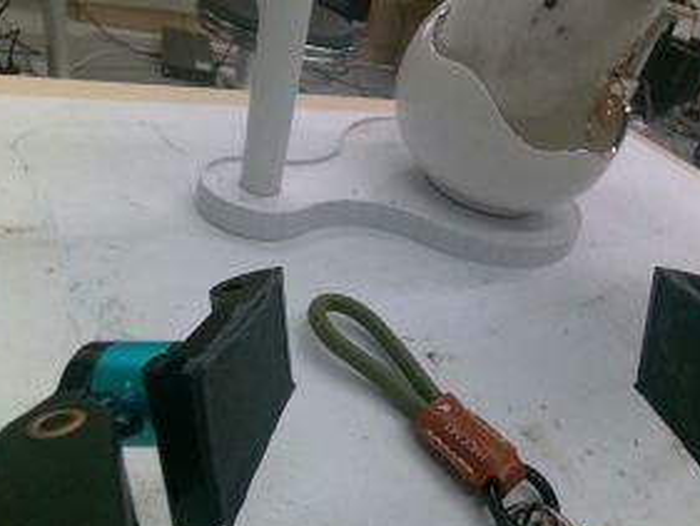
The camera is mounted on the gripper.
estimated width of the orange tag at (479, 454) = 18 mm
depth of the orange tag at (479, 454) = 179 mm
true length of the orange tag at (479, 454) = 39 mm
